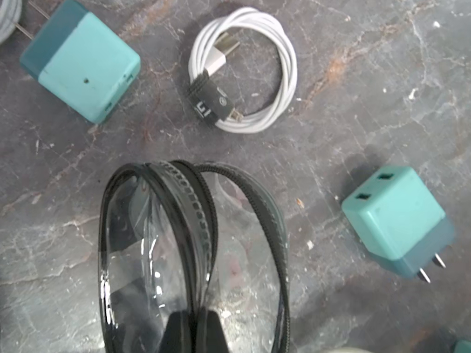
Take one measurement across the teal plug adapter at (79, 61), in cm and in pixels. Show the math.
True span ≈ 4.0 cm
Opposite edges: (55, 95), (106, 26)
Span in the image = √((106 - 55)² + (95 - 26)²) = 86 px
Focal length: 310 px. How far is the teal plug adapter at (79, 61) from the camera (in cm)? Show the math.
Distance from the camera = focal length × true span / span in the image = 310 × 4.0 / 86 = 14.4 cm
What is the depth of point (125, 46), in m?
0.157
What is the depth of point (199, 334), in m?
0.082
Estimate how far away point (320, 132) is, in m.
0.196
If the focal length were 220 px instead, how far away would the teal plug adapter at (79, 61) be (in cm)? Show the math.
Distance from the camera = focal length × true span / span in the image = 220 × 4.0 / 86 = 10.2 cm
